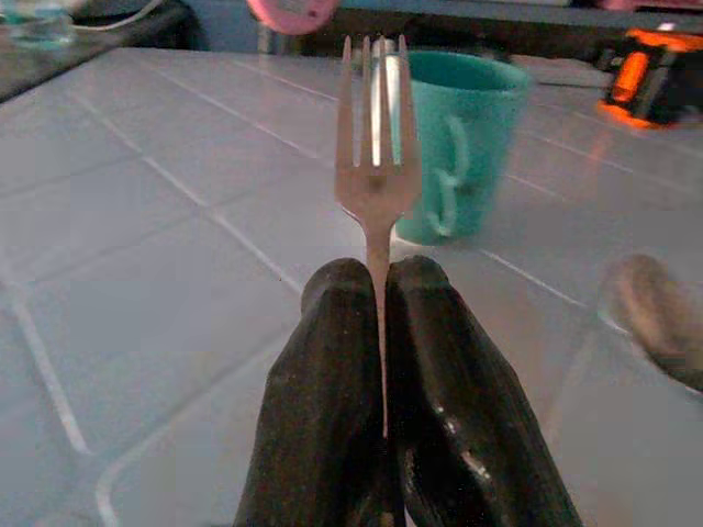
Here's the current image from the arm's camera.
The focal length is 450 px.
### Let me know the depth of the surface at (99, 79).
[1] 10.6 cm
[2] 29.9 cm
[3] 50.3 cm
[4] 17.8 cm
3

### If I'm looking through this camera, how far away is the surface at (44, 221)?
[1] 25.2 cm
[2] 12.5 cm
1

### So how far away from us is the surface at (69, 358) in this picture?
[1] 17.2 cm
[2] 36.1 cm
1

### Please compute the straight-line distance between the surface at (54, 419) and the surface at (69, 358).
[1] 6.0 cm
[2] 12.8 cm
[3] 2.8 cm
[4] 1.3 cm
3

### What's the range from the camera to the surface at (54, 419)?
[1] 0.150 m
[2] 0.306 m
1

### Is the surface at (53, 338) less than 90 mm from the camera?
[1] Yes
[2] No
2

